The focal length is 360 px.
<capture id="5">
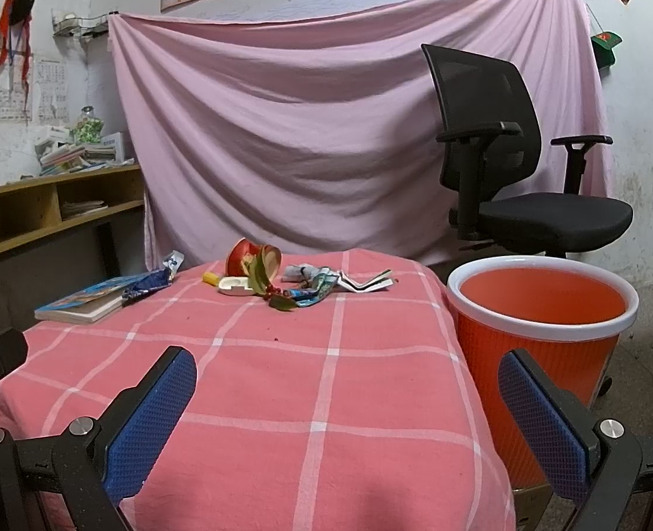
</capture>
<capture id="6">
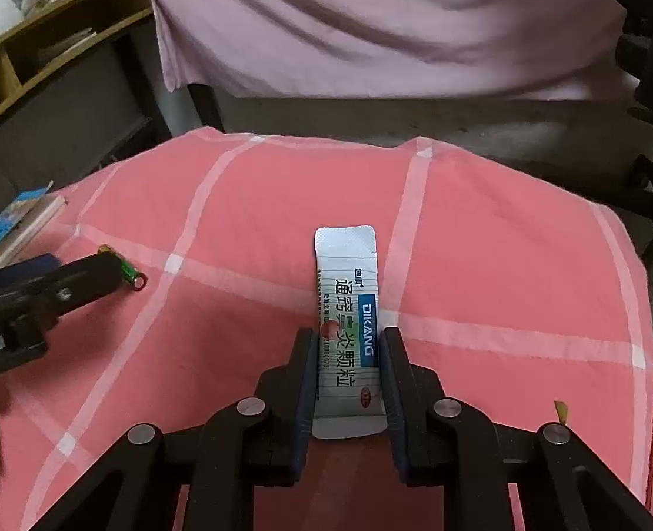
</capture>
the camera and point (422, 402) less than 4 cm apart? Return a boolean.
False

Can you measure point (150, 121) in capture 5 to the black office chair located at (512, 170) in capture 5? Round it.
130 cm

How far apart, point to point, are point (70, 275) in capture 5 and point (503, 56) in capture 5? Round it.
186 cm

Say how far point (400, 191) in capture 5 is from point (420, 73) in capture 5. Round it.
43 cm

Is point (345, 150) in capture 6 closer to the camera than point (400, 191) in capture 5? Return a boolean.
True

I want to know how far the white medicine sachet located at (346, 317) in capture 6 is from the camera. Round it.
13 cm

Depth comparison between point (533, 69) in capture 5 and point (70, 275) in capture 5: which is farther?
Point (70, 275) in capture 5

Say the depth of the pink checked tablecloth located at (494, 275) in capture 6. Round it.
13 cm

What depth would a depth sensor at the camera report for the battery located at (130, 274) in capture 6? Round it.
16 cm

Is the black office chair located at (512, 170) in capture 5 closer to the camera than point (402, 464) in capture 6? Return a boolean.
False

